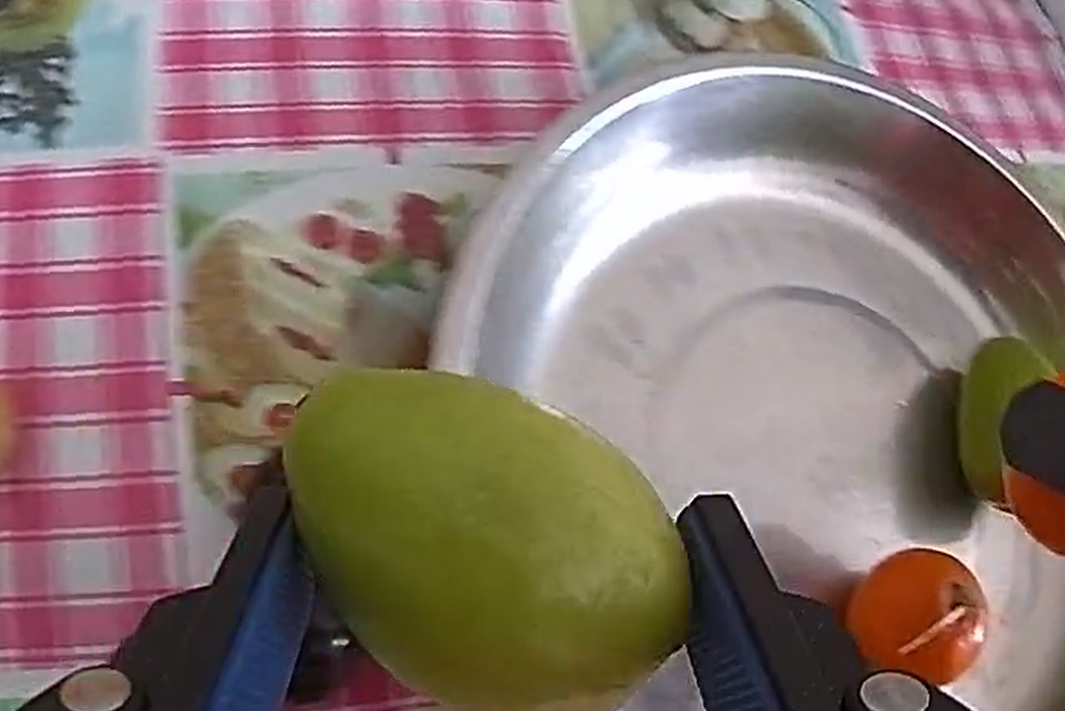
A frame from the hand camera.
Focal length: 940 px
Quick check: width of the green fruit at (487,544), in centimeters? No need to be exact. ~5 centimeters
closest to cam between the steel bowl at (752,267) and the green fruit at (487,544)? the green fruit
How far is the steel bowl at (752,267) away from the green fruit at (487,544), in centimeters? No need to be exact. ~19 centimeters
